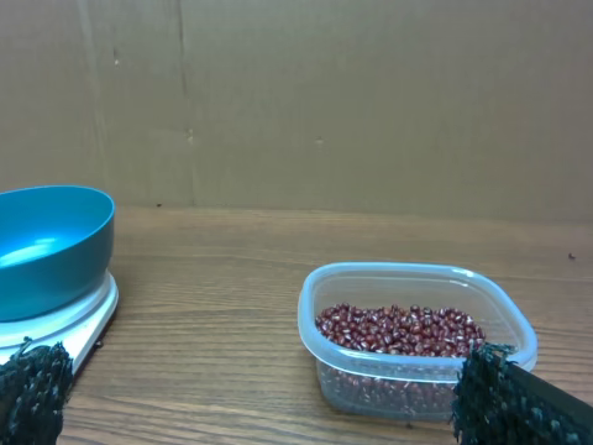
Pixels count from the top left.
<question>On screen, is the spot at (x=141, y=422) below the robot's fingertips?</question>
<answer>yes</answer>
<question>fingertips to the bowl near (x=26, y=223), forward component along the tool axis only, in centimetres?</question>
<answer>31.0 centimetres</answer>
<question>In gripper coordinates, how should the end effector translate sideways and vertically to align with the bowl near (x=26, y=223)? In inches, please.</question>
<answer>left by 10.2 inches, down by 4.2 inches</answer>
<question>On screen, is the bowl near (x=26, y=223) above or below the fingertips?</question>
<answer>above</answer>
